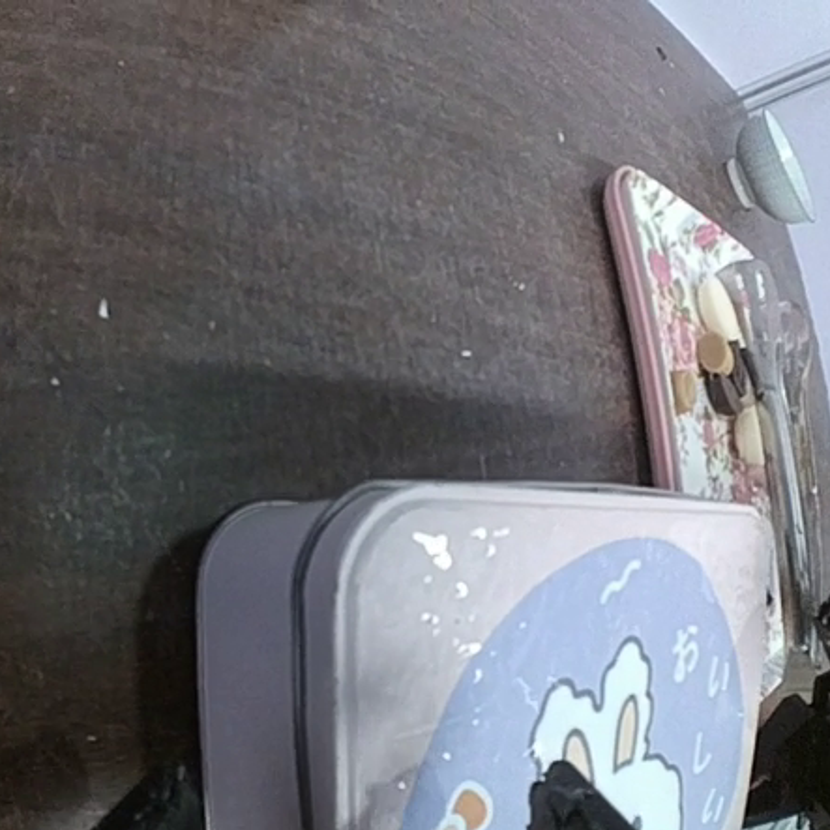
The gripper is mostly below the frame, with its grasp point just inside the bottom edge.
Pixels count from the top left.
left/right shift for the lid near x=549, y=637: 3.9 cm right
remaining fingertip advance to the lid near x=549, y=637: 3.8 cm
